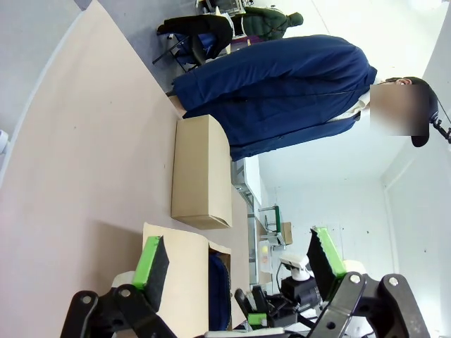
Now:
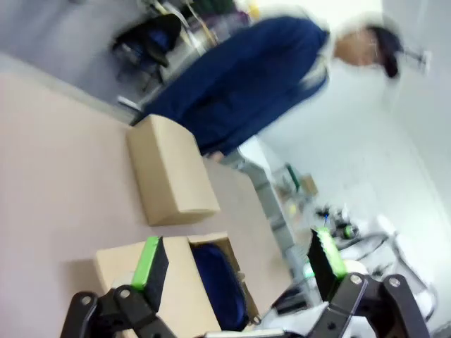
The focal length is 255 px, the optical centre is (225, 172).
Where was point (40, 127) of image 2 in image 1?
[114, 77]
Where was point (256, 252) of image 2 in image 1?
[235, 276]
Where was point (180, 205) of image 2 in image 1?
[209, 209]
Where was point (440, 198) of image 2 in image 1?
hidden
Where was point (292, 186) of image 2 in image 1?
[271, 228]
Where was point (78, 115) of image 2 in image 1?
[147, 83]
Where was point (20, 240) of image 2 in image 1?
[59, 181]
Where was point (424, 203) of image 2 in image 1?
hidden
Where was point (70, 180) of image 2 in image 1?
[124, 143]
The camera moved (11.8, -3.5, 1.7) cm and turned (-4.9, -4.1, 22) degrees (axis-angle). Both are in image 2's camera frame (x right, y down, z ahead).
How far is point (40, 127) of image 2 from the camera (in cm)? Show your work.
In image 1: (114, 77)
Lens distortion: too large to triangulate
Estimated depth ~ 36.5 cm
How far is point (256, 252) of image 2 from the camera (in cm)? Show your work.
In image 1: (235, 276)
Lens distortion: too large to triangulate
Estimated depth ~ 92.8 cm
